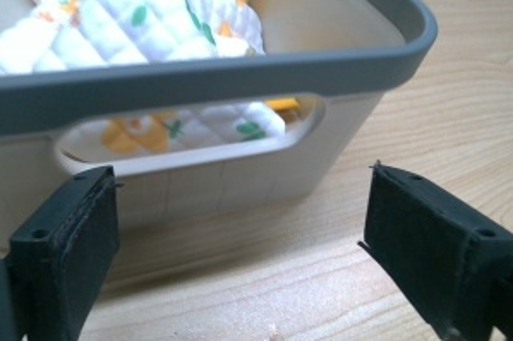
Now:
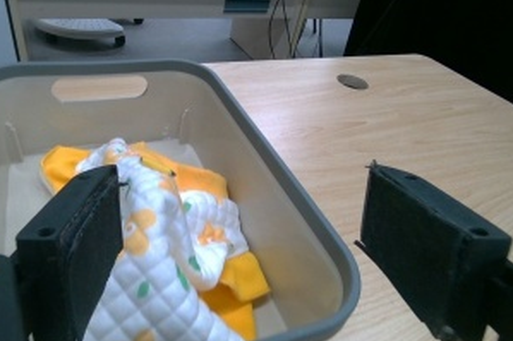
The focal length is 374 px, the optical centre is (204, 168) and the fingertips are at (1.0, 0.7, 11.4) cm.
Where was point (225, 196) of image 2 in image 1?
[246, 3]
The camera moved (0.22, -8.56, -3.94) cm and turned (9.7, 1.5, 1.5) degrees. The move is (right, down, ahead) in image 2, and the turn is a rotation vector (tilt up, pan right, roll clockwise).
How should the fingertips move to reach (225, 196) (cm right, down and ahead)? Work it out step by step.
Same point in image 1: (246, 3)
Lens distortion: small
Without the rotation = (246, 3) rotated by (-9.7, -1.5, -1.5) degrees = (231, 73)
Disparity in y = 73 - 196 = -123 px
Pixels from centre = 73 - 168 = -95 px
Depth = (focal length * move down - pixels from centre * move ahead) / disparity = (374 * (-8.56) - (-95) * (-3.94)) / (-123) = (-3201.44 - 374.3) / (-123) = -3575.74 / (-123) = 29.1 cm
Right of the camera = (x - centre x) * depth / focal length = (225 - 204) * 29.1 / 374 = 1.6 cm
Down from the camera = (y - centre y) * depth / focal length = (196 - 168) * 29.1 / 374 = 2.2 cm
Offset = (right, down, depth) - fingertips = (1.6, 2.2, 29.1) - (1.0, 0.7, 11.4) = (0.6, 1.5, 17.7) cm
Between the fingers? no
